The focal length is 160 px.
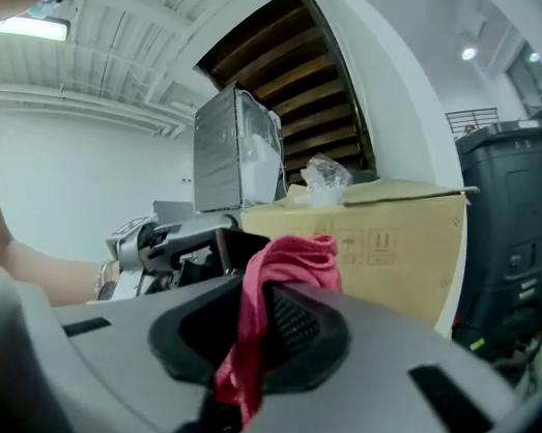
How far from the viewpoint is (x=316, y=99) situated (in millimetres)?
1343

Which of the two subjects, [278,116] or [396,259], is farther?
[278,116]

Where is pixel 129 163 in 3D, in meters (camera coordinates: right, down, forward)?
(-1.957, -0.702, 1.589)

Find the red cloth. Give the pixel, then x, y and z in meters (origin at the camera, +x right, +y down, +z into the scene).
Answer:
(290, 260), at (0.014, 0.032, 0.112)

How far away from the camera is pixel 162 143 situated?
1994 mm

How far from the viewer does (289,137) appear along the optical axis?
1834mm

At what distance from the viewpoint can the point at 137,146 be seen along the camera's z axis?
1671 mm

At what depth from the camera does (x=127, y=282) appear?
11.7cm

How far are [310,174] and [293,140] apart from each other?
1.716 meters

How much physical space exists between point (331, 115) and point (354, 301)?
1.924 m

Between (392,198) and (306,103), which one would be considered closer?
(392,198)

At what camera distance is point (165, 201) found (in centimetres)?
192.0

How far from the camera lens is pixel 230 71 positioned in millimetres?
1262

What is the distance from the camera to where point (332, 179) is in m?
0.441

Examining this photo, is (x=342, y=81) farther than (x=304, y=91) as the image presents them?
No

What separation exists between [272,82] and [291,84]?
22.8 centimetres

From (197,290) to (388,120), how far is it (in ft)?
3.839

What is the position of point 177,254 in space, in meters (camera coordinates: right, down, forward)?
(-0.107, 0.046, 0.164)
